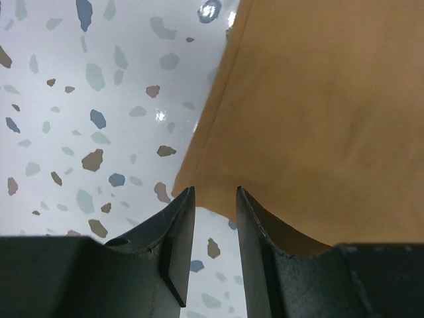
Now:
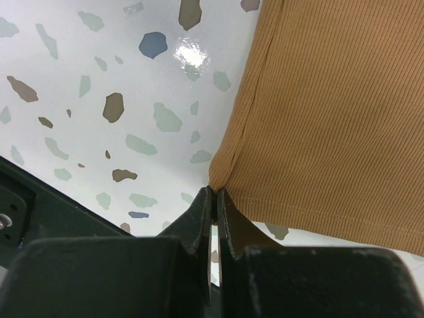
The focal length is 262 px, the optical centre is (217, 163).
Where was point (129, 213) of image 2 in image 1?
out of view
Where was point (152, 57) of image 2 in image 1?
[196, 271]
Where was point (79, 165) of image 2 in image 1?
out of view
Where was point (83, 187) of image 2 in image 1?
out of view
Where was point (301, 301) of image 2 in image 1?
on the gripper
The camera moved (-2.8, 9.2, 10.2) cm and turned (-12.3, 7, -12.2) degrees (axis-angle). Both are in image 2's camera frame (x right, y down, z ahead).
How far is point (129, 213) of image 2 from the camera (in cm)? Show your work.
Same point in image 1: out of view, so can't triangulate
Estimated depth ~ 19.3 cm
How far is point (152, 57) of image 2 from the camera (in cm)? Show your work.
Same point in image 1: (196, 271)
Lens distortion: small
Without the rotation = (196, 271) rotated by (12.3, -7, 12.2) degrees = (150, 202)
Parallax in y = 202 - 57 = 145 px
Pixels from centre = 202 - 163 = 39 px
Depth = (focal length * move down - pixels from centre * move ahead) / parallax = (262 * 9.2 - 39 * 10.2) / 145 = (2410.4 - 397.8) / 145 = 2012.6 / 145 = 13.9 cm
